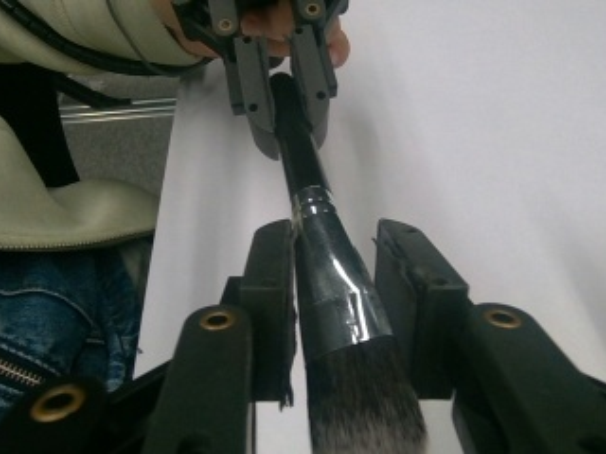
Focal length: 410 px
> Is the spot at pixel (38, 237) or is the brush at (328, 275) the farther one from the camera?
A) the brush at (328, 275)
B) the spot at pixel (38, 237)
B
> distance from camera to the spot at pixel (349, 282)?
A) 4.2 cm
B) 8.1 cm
B
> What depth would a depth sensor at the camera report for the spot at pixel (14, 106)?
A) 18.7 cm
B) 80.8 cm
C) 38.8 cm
C
